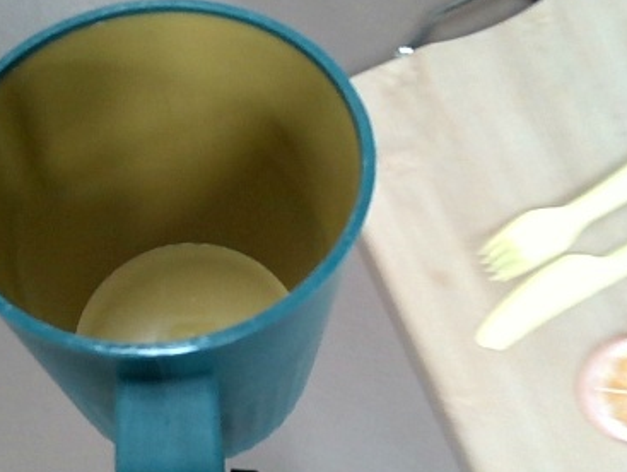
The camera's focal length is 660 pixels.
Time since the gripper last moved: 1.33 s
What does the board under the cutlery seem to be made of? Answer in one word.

Wood

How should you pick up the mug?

I should grip it firmly by its handle and keep it upright.

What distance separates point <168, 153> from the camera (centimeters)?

16.8

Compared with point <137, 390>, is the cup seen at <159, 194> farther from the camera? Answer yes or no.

yes

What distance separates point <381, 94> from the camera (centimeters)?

37.5

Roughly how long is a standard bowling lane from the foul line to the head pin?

About 18 metres (60 feet)

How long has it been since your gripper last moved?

It has been 1.33 seconds since my gripper last moved.

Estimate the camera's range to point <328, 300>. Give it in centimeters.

12.7

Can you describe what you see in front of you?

A blue-green mug with a yellowish inside takes up the left of my view, and it looks empty. To the right is a light wooden-looking board with a pale yellow fork and knife on it, and part of a round citrus-like slice shows at the edge. Part of something dark and shiny is visible behind the board.

